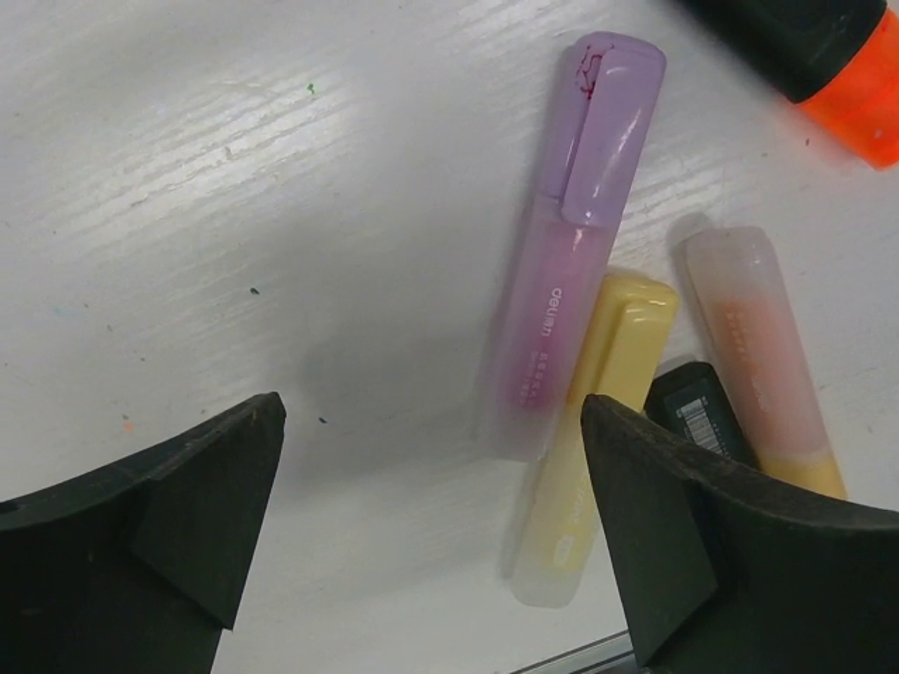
What gripper opening do I need for the pastel purple pen at 610,90?
2.3 centimetres
how big is the pastel purple pen at 610,90 lengthwise
12.1 centimetres
Estimate the distance between the camera and the pastel purple pen at 610,90.
13.4 centimetres
